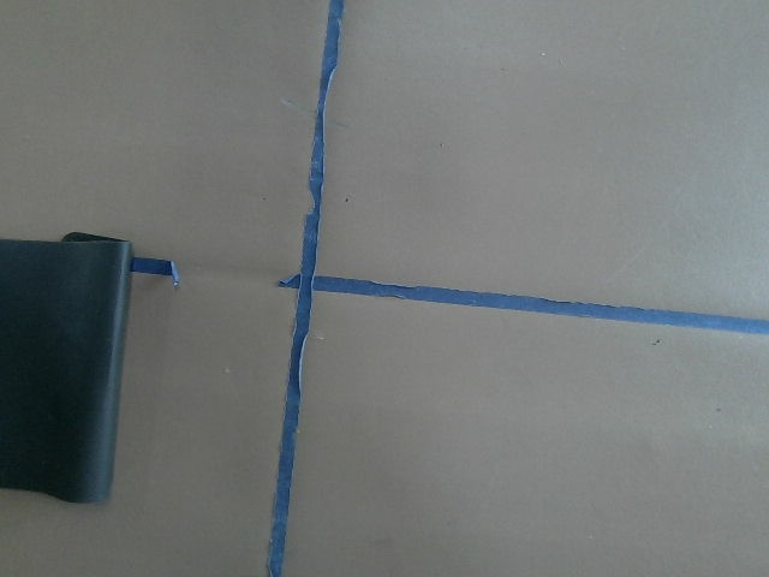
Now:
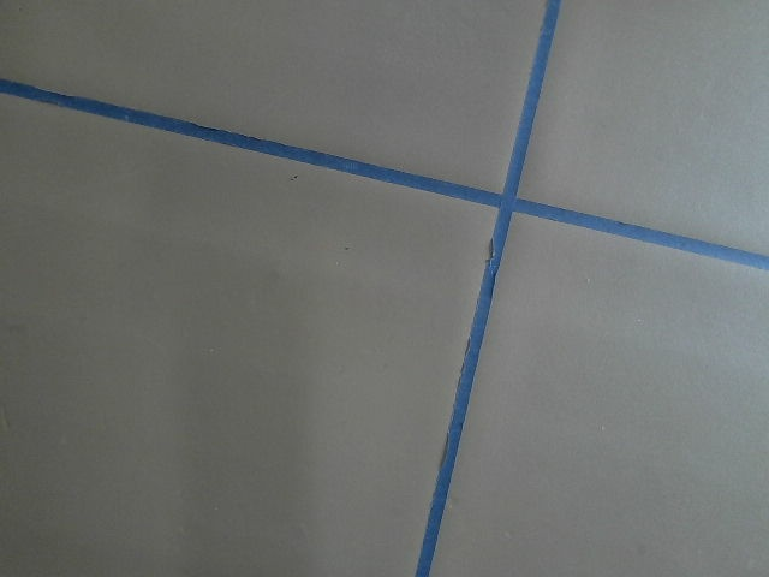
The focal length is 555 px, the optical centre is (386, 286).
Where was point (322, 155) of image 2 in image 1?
[683, 314]
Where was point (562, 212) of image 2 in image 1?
out of view
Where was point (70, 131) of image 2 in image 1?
[415, 324]
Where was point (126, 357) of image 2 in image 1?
[502, 556]
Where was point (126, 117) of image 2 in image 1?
[474, 301]
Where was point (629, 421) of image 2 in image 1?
out of view
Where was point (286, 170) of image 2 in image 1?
[647, 335]
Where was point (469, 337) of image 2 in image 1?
out of view
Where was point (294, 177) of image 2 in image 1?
[656, 341]
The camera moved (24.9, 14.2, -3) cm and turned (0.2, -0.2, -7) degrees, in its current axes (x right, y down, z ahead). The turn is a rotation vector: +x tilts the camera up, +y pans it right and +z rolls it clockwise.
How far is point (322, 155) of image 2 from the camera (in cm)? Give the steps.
Same point in image 1: (683, 314)
Lens distortion: small
Corrected for the turn = (683, 314) rotated by (-0.2, 0.2, 7) degrees = (680, 352)
Parallax in x = 680 - 322 = 358 px
Pixels from centre = 680 - 386 = 294 px
Depth = (focal length * move right - pixels from centre * move ahead) / parallax = (555 * 24.9 - 294 * (-3)) / 358 = (13819.5 - (-882)) / 358 = 14701.5 / 358 = 41.1 cm
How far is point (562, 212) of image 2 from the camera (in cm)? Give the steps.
Same point in image 1: out of view, so can't triangulate
Estimated depth ~ 41.9 cm
